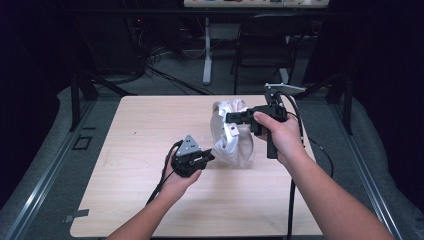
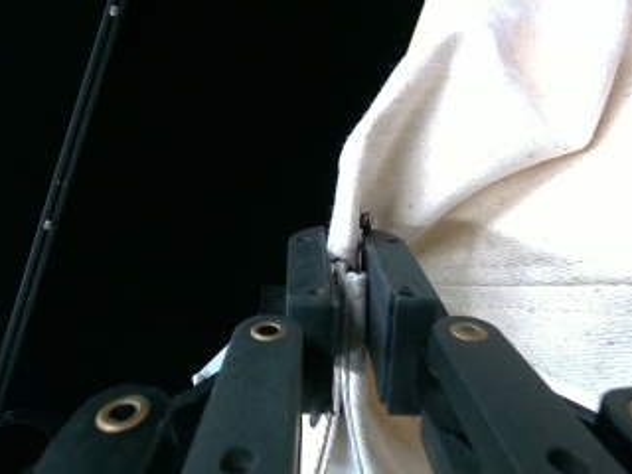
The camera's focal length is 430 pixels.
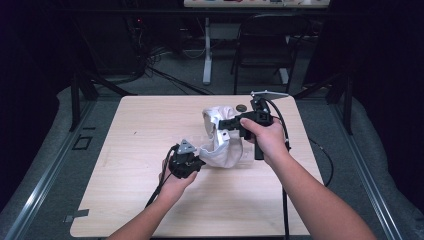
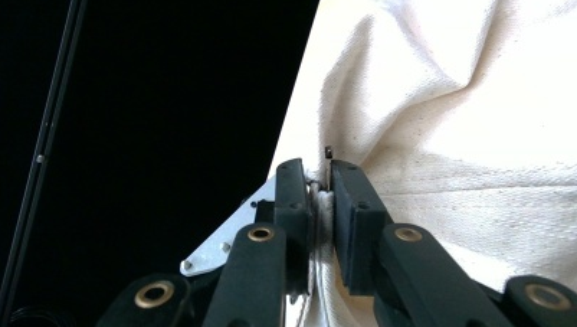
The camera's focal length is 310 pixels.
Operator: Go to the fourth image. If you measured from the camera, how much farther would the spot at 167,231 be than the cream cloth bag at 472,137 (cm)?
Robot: 94.1 cm.
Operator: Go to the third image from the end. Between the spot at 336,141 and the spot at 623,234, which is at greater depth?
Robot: The spot at 336,141.
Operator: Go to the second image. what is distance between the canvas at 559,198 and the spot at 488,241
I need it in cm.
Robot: 3.1 cm.
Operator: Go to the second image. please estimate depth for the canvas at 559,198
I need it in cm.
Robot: 16.2 cm.
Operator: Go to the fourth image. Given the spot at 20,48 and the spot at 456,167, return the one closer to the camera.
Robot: The spot at 456,167.
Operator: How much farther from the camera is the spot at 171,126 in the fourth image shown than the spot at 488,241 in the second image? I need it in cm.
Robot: 84.8 cm.
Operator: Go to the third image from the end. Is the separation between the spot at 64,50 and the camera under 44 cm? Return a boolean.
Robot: False
